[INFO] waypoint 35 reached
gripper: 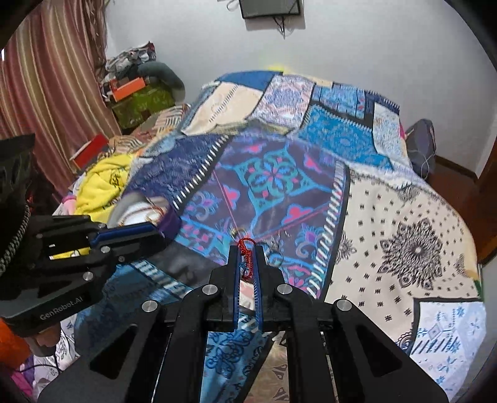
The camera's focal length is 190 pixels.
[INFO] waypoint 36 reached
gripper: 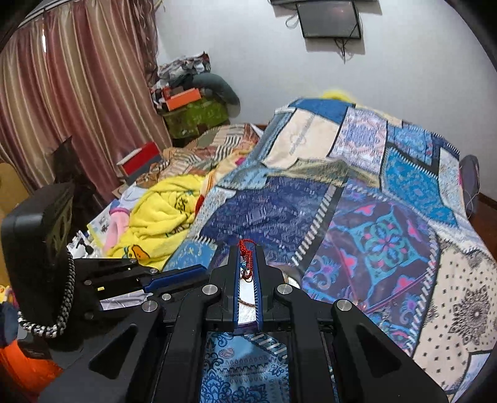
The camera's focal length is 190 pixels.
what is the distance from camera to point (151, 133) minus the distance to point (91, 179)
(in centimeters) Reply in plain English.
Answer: Point (151, 133) is farther by 35.1 centimetres.
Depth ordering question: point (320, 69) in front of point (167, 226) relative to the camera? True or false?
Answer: false
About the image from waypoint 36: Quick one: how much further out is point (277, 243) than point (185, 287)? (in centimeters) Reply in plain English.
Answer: Something like 12.6 centimetres.
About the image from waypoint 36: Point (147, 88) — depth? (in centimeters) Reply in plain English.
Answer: Looks like 141.6 centimetres.
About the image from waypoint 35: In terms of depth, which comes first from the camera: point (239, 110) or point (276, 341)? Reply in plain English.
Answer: The nearer one is point (276, 341).
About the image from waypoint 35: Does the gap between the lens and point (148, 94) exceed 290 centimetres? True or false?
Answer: false
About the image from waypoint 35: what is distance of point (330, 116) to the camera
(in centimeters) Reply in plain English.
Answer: 50.5 centimetres, roughly.
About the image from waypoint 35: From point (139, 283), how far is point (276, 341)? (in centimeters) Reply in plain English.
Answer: 15.6 centimetres or so.
